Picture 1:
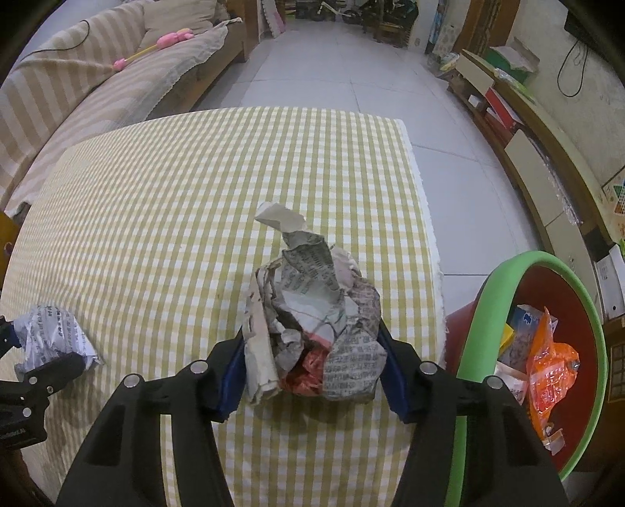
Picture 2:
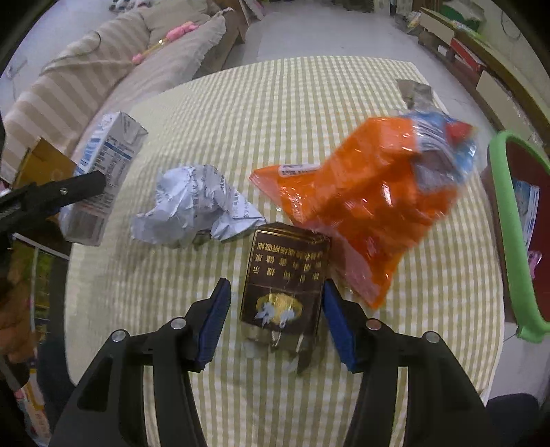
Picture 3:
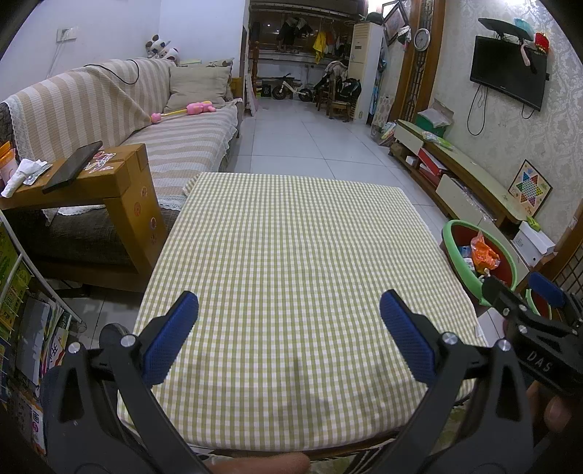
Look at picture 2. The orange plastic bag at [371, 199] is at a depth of 8 cm.
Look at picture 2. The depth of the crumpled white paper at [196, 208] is 12 cm.
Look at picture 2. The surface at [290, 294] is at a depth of 10 cm.
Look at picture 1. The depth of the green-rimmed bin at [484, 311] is 10 cm.
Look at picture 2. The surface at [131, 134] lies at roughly 12 cm from the camera.
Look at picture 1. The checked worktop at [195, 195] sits 15 cm from the camera.
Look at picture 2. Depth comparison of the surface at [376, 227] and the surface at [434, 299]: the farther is the surface at [434, 299].
